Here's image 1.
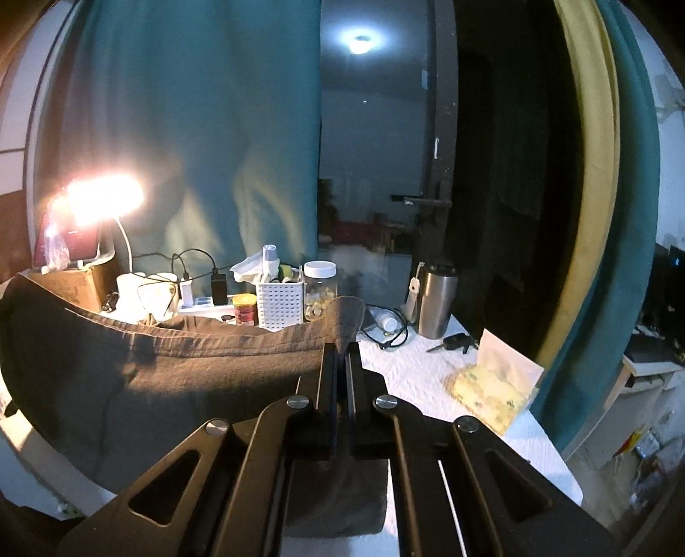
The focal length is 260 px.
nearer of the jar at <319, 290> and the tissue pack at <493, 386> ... The tissue pack
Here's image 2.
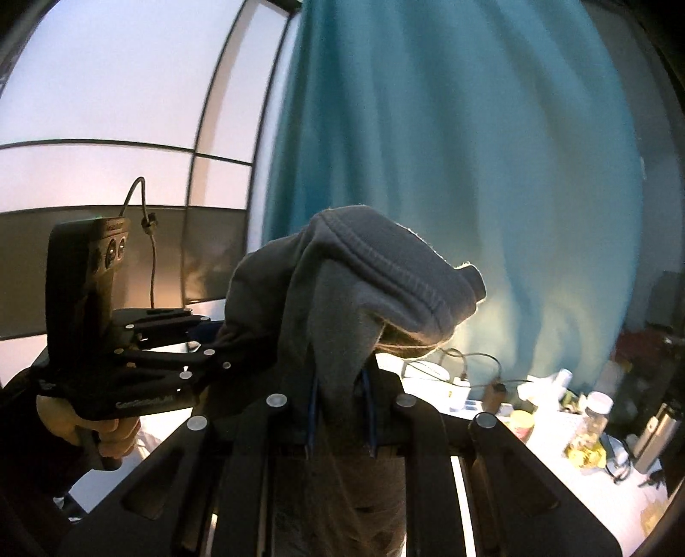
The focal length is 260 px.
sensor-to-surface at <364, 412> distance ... 0.079 m
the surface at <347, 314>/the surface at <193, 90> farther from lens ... The surface at <193, 90>
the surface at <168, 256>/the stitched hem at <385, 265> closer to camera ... The stitched hem at <385, 265>
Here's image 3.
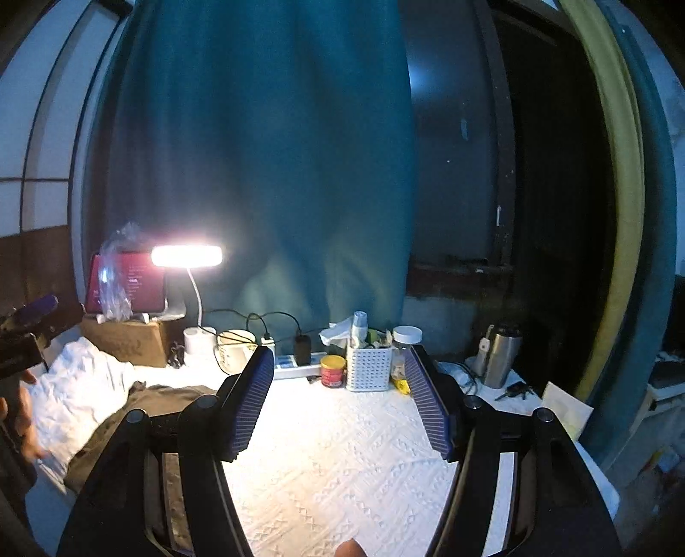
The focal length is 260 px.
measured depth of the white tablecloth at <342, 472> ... 0.346 m
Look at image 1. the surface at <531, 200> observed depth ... 0.614 m
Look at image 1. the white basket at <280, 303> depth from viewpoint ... 0.531 m
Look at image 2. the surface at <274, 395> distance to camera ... 0.077 m
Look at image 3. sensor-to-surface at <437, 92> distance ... 0.558 m
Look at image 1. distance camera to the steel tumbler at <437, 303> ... 0.518 m
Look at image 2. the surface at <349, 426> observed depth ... 0.086 m
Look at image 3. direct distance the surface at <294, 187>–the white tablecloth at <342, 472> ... 0.545 m
